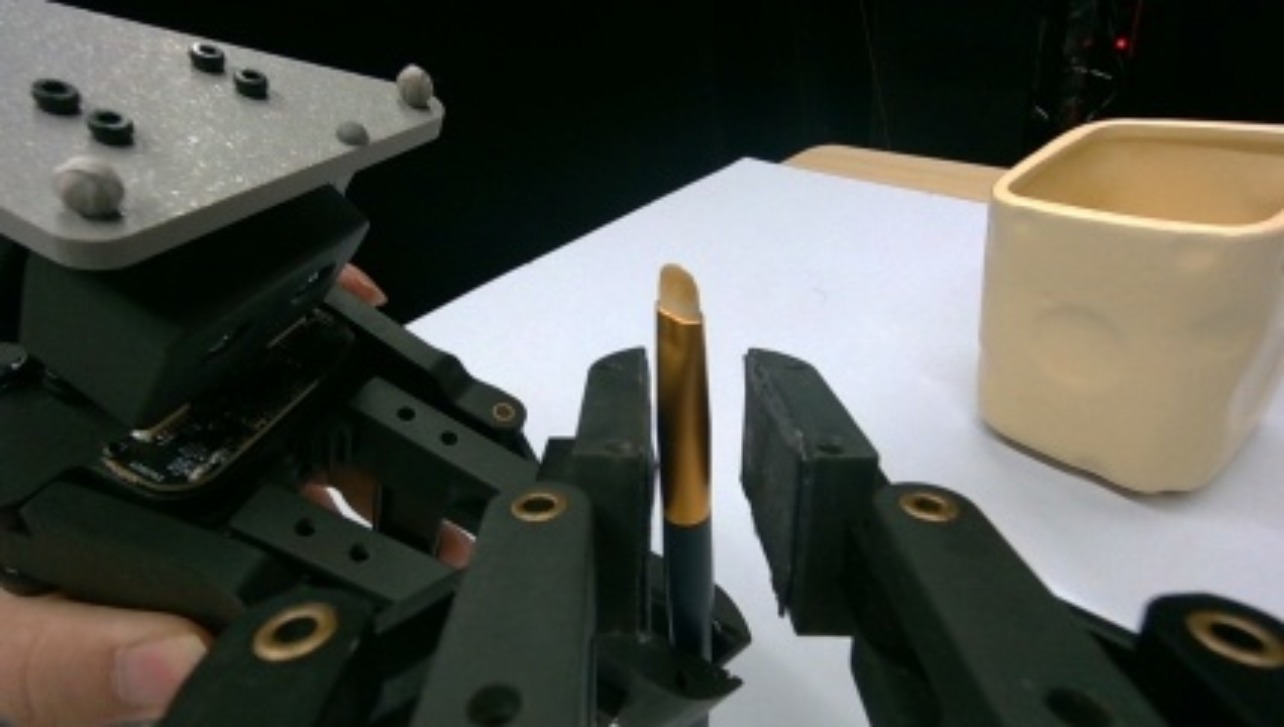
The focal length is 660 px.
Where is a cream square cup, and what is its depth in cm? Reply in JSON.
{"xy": [1131, 371], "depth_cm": 21.2}
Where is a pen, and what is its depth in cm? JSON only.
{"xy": [679, 319], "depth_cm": 6.2}
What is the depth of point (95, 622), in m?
0.080
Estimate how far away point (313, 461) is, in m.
0.112
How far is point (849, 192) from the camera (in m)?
0.529
